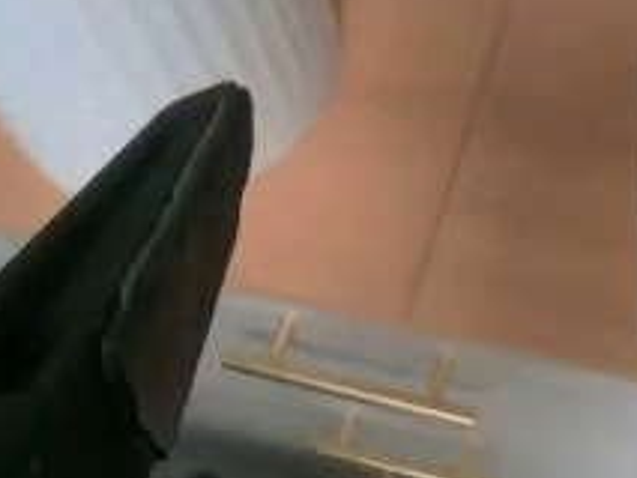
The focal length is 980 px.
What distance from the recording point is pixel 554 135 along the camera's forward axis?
0.463 metres

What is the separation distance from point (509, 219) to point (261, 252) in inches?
4.50

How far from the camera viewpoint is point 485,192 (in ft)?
1.505

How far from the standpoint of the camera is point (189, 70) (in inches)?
14.95

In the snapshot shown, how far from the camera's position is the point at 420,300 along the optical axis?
17.49 inches

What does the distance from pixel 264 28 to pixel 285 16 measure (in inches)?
0.59

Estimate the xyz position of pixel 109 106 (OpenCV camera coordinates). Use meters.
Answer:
(-0.074, -0.049, 0.379)

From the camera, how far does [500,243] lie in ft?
1.468

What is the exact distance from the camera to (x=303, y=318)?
463 millimetres

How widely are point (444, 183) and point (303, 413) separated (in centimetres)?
35.0

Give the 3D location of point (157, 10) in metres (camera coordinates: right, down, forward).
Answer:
(-0.054, -0.079, 0.348)

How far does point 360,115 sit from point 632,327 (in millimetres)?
168

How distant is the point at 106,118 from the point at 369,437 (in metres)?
0.431

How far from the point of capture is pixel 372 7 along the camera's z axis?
511 millimetres

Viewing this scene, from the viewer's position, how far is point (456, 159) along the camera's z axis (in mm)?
468

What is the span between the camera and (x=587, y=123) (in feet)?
1.514

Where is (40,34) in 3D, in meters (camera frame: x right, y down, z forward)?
(-0.087, -0.067, 0.337)
